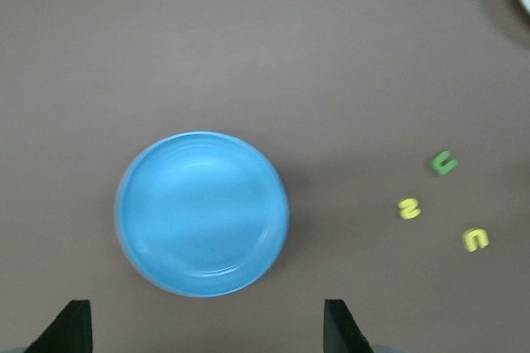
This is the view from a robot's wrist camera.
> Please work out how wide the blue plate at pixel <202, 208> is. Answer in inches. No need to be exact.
About 8 in.
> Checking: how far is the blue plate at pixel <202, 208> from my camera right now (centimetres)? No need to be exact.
Approximately 47 cm.
